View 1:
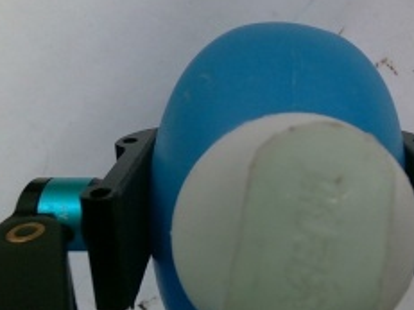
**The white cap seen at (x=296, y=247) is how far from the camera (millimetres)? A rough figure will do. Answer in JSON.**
{"answer_mm": 60}

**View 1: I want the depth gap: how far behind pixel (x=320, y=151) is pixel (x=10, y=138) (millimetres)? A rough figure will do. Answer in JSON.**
{"answer_mm": 192}

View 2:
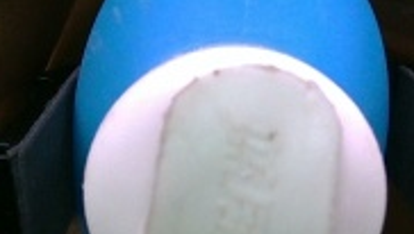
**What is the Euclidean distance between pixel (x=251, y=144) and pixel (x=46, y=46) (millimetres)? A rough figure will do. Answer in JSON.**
{"answer_mm": 178}

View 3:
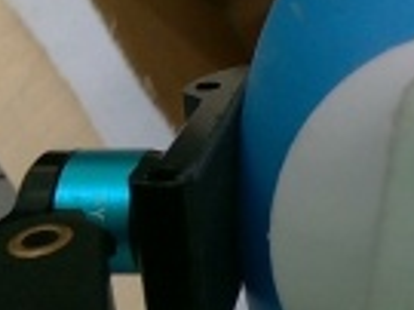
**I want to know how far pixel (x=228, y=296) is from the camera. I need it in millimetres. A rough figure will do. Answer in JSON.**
{"answer_mm": 94}

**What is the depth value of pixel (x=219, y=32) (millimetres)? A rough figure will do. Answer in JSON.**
{"answer_mm": 391}

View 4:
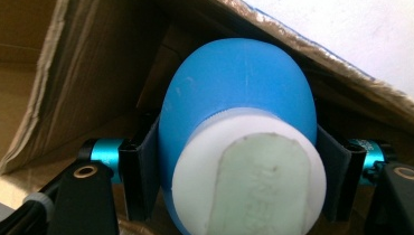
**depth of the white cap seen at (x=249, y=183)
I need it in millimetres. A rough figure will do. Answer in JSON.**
{"answer_mm": 59}

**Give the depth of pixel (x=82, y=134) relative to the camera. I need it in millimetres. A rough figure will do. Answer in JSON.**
{"answer_mm": 145}

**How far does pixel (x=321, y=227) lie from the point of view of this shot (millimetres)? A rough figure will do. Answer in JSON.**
{"answer_mm": 138}

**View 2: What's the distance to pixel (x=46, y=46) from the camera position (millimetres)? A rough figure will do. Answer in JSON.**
{"answer_mm": 218}

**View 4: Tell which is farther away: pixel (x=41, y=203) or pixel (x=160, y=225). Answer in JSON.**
{"answer": "pixel (x=160, y=225)"}

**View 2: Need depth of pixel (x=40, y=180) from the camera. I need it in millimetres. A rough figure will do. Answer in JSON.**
{"answer_mm": 76}

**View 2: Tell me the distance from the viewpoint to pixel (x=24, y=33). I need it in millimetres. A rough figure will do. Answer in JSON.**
{"answer_mm": 175}

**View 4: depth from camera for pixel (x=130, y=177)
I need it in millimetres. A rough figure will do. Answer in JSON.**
{"answer_mm": 77}

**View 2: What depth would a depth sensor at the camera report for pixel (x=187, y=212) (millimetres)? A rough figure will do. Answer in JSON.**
{"answer_mm": 64}

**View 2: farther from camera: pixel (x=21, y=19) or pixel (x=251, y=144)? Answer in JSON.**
{"answer": "pixel (x=21, y=19)"}

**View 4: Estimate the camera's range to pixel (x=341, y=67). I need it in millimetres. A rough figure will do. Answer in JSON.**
{"answer_mm": 77}

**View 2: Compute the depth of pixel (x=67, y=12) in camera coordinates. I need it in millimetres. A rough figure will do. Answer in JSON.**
{"answer_mm": 227}

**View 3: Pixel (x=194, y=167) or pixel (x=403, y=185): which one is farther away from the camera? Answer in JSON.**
{"answer": "pixel (x=194, y=167)"}

